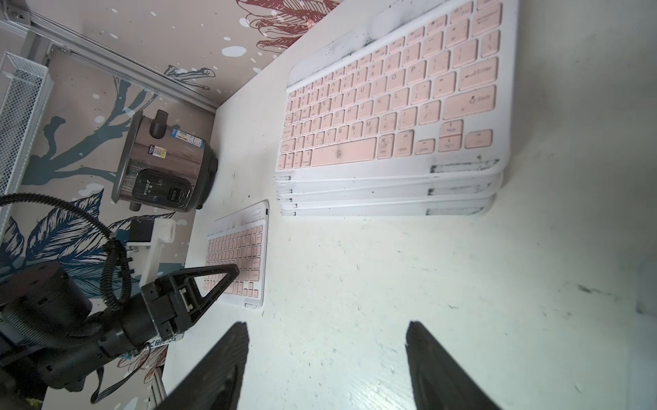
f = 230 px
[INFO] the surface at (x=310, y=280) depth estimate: 26.9 cm
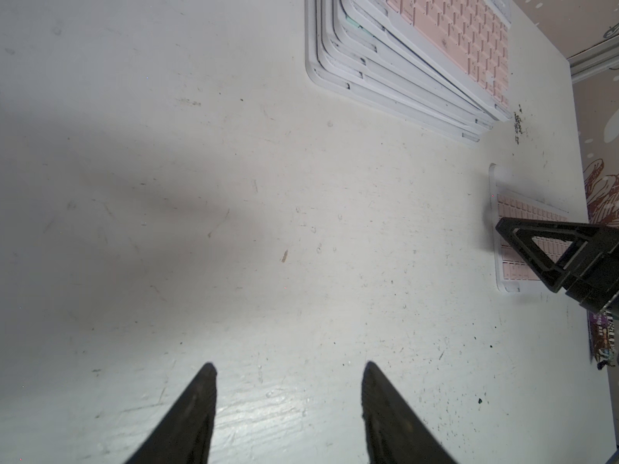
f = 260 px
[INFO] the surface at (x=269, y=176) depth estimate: 16.7 cm
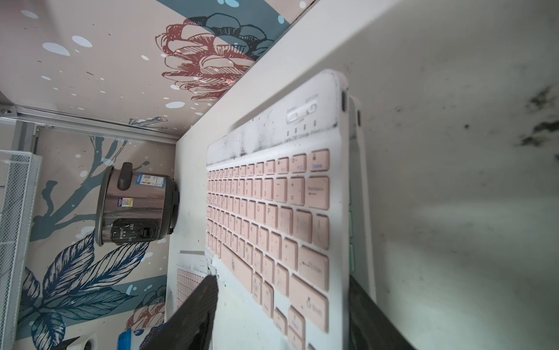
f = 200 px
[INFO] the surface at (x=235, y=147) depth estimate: 19.1 cm
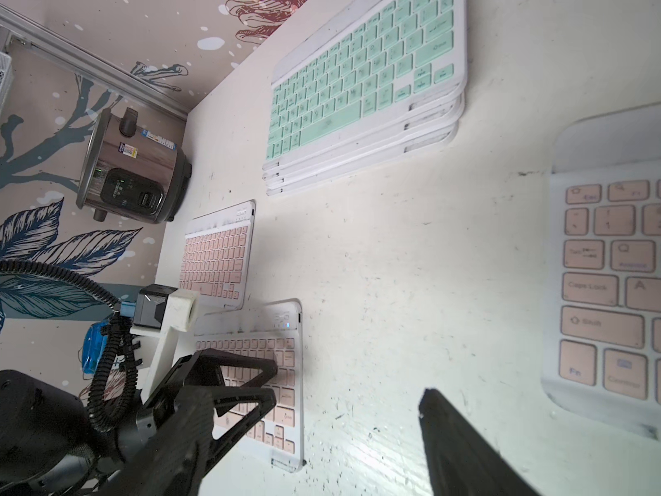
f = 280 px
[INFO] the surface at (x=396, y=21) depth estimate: 24.8 cm
